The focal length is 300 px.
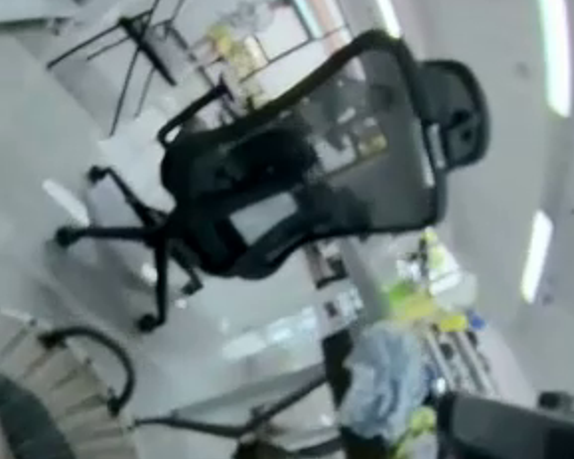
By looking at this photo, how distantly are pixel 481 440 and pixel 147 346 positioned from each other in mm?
956

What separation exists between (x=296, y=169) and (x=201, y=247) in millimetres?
317

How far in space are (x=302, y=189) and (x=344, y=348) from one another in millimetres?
386

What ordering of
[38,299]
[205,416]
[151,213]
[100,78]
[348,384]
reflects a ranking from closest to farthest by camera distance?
[348,384] → [38,299] → [205,416] → [151,213] → [100,78]

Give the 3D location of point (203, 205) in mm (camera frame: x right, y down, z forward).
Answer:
(-195, -61, 708)

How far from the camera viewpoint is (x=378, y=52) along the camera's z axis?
23.37 inches

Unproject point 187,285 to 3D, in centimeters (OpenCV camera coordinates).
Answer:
(-42.5, 22.8, 122.4)

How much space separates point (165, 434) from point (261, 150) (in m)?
0.840

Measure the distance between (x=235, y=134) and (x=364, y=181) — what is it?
1.092 ft

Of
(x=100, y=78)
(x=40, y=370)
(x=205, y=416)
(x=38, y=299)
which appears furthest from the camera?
(x=100, y=78)

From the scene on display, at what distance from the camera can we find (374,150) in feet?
2.348

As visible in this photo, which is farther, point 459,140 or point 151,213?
point 151,213

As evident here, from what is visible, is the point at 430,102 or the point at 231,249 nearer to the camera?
the point at 430,102

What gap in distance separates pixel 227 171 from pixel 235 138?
95mm

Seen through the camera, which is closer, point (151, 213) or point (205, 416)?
point (205, 416)

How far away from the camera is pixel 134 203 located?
1.010 meters

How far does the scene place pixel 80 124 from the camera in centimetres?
111.2

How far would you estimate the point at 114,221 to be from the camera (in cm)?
102.0

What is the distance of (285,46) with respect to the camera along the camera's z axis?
482.9 centimetres

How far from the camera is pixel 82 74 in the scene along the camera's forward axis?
4.296ft

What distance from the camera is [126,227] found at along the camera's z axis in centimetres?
85.7

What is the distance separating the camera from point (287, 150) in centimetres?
75.1

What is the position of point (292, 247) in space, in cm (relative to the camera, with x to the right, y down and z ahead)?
(1.9, 5.3, 91.6)
